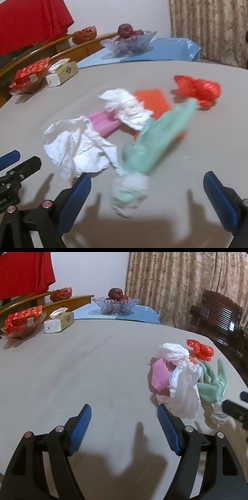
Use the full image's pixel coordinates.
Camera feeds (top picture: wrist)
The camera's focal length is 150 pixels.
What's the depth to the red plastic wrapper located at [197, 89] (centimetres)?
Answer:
22.5 centimetres.
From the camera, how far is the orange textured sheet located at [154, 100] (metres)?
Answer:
Maybe 0.249 metres.
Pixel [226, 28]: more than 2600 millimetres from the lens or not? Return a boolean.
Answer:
False
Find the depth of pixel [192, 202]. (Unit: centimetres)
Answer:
12.1 centimetres or so.
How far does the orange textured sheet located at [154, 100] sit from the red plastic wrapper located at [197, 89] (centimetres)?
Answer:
approx 7.9 centimetres
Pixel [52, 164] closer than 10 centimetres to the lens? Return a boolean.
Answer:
False
